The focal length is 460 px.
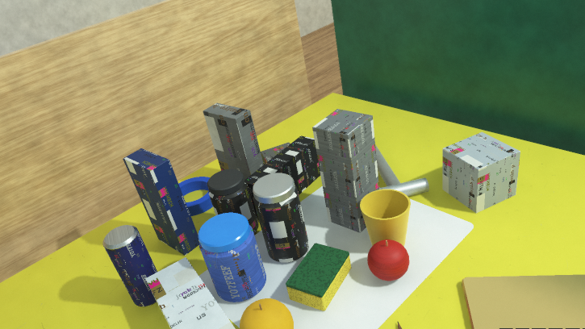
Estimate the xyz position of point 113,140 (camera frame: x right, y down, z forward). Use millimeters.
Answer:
(-406, -54, 1038)

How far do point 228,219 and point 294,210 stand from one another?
0.339 feet

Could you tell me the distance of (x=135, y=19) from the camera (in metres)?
0.99

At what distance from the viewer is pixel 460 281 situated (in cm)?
66.7

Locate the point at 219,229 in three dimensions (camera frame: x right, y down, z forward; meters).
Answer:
(-0.107, 0.096, 0.674)

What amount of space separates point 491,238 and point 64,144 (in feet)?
2.79

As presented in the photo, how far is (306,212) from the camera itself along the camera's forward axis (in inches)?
34.17

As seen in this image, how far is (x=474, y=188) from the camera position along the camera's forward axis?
763mm

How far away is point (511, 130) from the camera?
101.1 centimetres

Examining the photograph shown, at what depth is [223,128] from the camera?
90.4cm

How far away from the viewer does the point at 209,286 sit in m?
0.75

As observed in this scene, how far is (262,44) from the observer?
1.24 meters

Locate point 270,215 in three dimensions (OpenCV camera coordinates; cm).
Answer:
(-3.4, 7.9, 70.4)

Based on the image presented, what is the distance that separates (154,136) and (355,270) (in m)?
0.62

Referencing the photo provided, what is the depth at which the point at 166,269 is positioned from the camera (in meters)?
0.70

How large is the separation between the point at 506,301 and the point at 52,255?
2.656 ft

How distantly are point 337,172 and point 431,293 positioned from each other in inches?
9.15

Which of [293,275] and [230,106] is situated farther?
[230,106]

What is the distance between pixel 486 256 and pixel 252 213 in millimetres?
392
